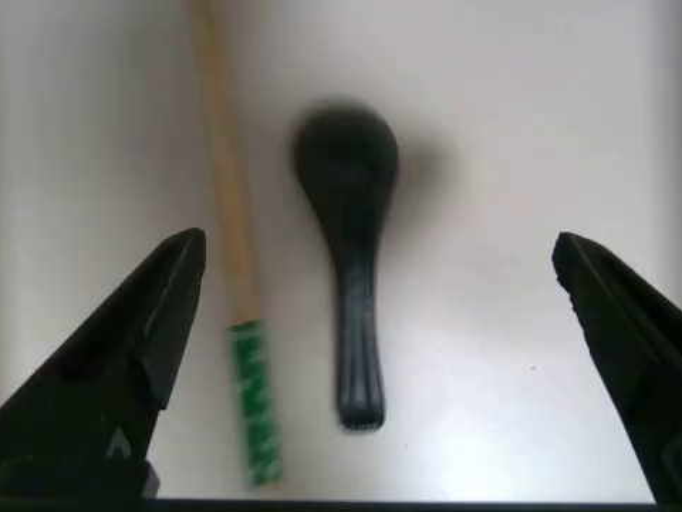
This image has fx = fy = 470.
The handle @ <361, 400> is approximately two centimetres in width.
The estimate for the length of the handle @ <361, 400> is eight centimetres.
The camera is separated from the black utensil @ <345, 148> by twenty-one centimetres.
